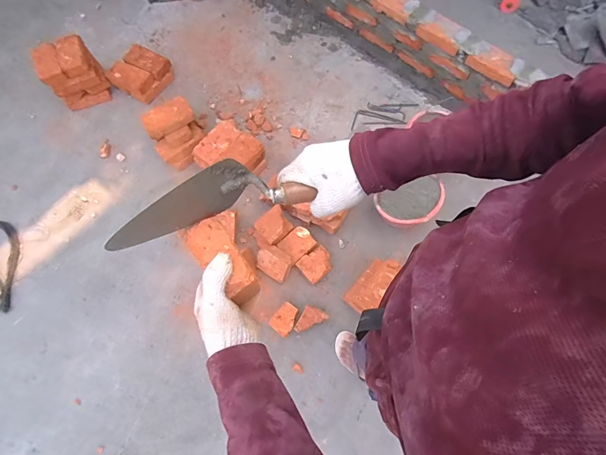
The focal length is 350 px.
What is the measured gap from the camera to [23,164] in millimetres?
1570

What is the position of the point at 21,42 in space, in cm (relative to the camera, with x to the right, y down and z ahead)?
(-151.7, -99.6, 189.1)

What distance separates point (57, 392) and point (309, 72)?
166.6 cm

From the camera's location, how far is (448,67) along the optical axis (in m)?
1.460

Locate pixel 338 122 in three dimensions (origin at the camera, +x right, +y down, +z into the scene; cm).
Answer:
(16.0, -47.5, 159.6)

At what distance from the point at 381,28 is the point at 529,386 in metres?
1.719

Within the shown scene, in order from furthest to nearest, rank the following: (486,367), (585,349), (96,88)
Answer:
(96,88)
(486,367)
(585,349)

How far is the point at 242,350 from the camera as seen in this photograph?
1.266ft

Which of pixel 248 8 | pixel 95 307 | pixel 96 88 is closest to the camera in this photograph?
pixel 95 307

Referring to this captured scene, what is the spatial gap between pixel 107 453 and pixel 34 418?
0.293 meters

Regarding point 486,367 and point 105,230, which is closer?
point 486,367

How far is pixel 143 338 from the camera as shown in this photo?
1309mm

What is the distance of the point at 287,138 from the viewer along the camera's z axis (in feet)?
5.155

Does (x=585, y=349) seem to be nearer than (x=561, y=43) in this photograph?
Yes

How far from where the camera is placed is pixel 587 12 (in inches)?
67.86

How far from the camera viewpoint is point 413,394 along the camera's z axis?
0.882 ft

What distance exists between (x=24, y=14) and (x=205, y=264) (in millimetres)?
2417

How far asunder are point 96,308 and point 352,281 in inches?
38.93

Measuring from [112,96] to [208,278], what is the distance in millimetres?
1648

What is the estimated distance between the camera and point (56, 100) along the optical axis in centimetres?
168.9

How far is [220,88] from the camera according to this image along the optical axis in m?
1.685

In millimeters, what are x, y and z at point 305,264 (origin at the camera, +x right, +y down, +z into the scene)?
(10, 140, 1321)

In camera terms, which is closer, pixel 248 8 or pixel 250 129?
pixel 250 129
